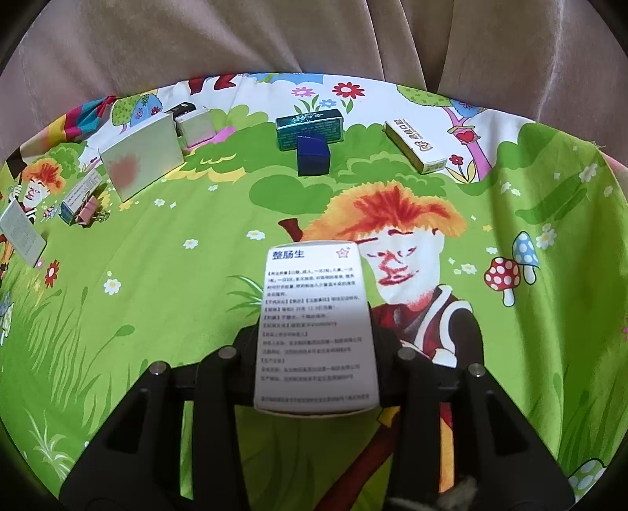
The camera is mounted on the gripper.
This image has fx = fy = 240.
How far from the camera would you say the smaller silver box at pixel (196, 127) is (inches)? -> 10.0
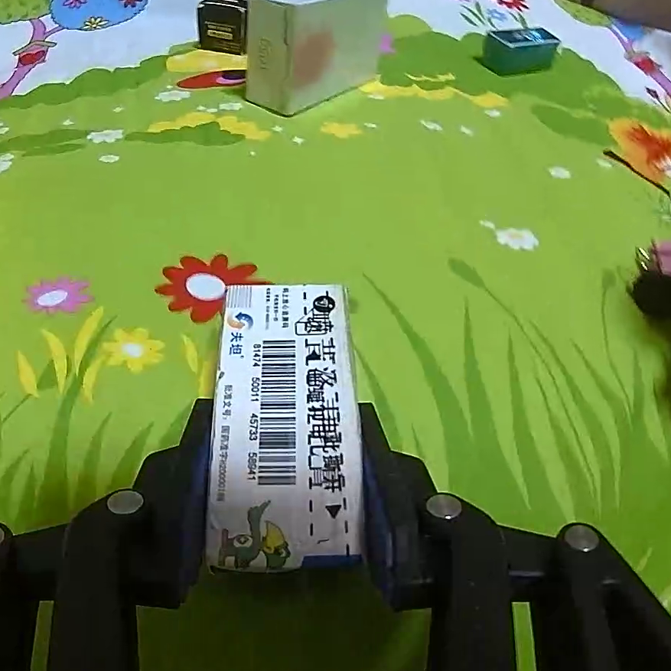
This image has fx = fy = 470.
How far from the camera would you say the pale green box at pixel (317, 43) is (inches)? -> 8.6
